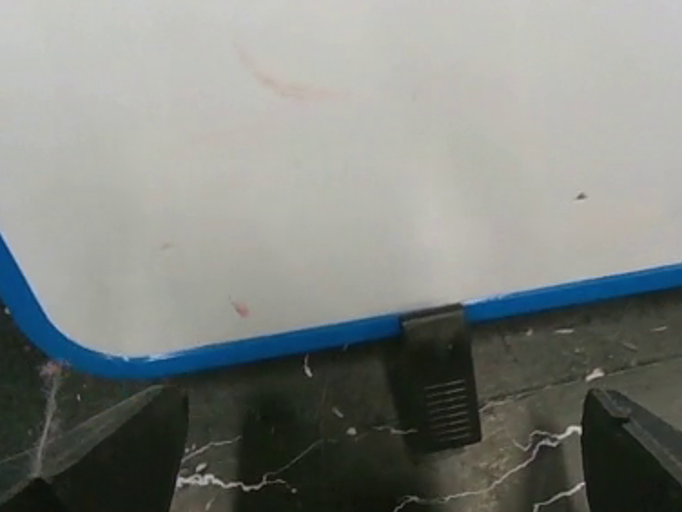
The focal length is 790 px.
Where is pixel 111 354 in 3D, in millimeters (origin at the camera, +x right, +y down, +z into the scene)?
(-45, 20, 161)

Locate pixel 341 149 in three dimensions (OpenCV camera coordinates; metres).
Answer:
(0.000, -0.018, 0.137)

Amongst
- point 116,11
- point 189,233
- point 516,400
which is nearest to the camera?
point 116,11

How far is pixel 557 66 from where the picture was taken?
130 mm

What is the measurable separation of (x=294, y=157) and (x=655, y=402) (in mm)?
104

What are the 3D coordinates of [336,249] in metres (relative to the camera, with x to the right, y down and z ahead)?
(-0.001, -0.001, 0.149)

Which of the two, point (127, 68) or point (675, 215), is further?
point (675, 215)

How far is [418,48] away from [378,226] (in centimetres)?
3.4

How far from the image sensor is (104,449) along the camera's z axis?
4.48 inches

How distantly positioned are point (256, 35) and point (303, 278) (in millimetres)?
48

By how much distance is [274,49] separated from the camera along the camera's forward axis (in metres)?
0.126

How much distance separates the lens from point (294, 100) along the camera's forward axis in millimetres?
131

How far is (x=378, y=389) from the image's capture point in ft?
0.602

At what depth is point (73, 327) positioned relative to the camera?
0.156 metres

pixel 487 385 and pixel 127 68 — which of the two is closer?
pixel 127 68

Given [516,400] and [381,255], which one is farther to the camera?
[516,400]

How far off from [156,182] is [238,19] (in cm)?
3.2

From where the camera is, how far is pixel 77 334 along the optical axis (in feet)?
0.515

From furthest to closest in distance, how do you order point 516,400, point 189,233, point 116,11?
point 516,400, point 189,233, point 116,11

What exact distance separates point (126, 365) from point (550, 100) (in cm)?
9.7

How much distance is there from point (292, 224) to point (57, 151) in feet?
0.133

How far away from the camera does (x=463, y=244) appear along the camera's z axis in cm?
15.1

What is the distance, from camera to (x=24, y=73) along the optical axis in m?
0.126
